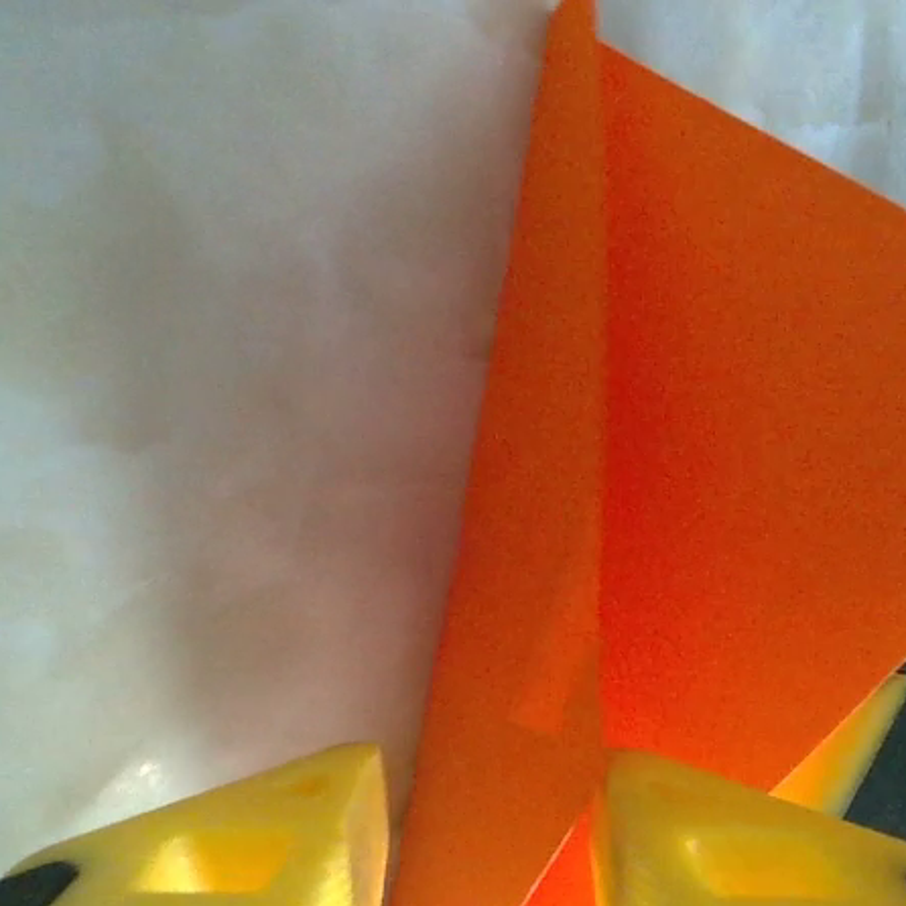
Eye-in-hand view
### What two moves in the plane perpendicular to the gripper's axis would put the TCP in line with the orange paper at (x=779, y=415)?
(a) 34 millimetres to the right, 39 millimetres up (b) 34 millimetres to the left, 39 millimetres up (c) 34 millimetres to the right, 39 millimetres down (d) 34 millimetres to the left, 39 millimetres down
a

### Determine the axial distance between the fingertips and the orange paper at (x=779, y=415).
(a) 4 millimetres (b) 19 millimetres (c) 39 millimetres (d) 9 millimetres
b

